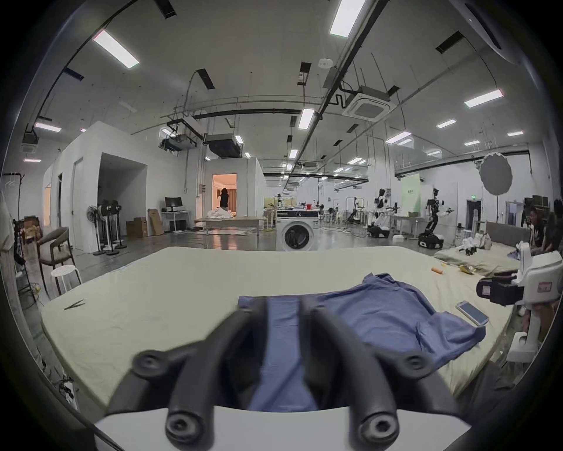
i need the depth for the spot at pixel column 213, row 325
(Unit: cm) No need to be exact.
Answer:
The camera is 38 cm from the spot at pixel column 213, row 325.
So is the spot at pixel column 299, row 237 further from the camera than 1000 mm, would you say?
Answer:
Yes.
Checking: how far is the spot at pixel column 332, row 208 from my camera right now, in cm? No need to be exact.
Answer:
Around 844 cm.
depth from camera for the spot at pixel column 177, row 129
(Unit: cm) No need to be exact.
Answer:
About 456 cm from the camera.
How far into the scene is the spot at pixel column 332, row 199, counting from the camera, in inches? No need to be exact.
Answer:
The depth is 335 in.
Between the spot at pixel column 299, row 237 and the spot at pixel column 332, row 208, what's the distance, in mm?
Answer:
Roughly 6557 mm.
